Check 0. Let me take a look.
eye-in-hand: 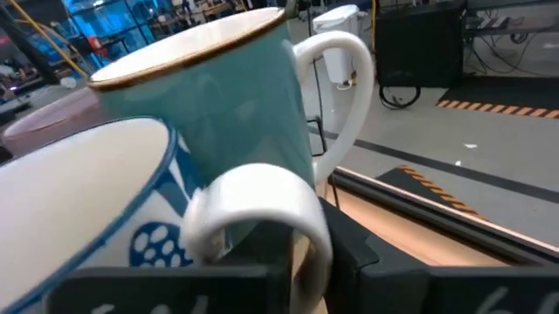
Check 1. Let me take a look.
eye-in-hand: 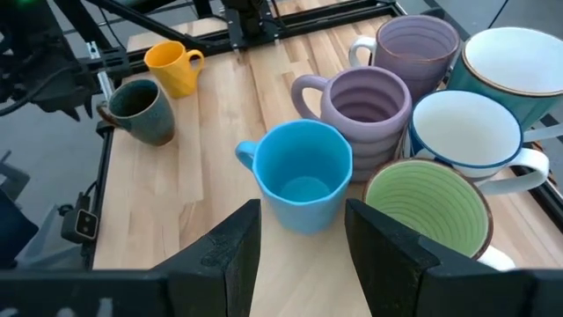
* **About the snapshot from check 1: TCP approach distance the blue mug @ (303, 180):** 8 inches.
